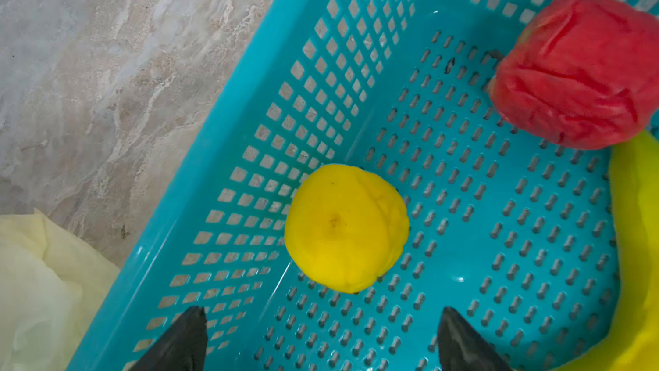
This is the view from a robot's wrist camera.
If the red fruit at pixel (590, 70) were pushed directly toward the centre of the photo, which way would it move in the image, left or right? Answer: Left
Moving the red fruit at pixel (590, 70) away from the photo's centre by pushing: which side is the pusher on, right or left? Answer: Left
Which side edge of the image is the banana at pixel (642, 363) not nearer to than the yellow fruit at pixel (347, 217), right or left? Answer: Left
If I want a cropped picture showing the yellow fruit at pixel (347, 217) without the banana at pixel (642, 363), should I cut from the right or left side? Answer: Right
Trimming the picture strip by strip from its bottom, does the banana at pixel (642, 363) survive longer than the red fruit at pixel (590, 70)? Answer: No
